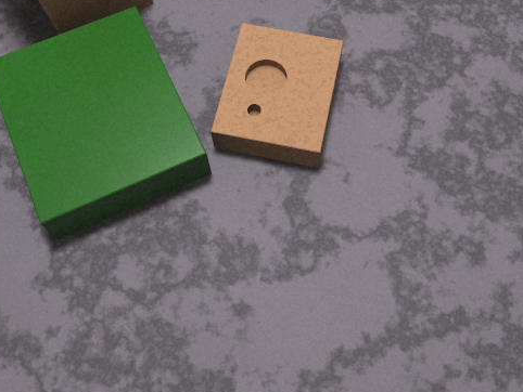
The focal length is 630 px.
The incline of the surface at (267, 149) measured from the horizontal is 90 deg.
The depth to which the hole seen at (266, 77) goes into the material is 0.8 centimeters.
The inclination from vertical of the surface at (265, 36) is 90 deg.
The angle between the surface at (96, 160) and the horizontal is 0 deg.
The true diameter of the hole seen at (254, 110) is 1.0 centimeters.
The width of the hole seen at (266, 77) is 3.0 centimeters.
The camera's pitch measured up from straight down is 21 deg.
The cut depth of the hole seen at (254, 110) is 0.9 centimeters.
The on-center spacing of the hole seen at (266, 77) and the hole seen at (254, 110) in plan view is 2.8 centimeters.
